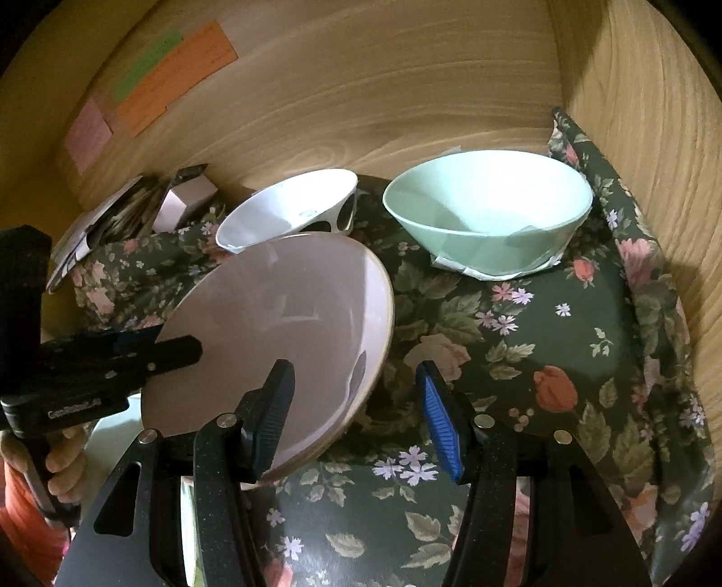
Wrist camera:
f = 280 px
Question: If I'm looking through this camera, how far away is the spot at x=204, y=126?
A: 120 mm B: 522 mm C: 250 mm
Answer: C

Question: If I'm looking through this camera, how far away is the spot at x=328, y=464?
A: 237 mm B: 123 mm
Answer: B

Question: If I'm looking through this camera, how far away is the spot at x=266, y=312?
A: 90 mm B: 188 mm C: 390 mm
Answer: B

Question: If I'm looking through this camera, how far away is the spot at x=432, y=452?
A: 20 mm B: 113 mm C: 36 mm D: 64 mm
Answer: B

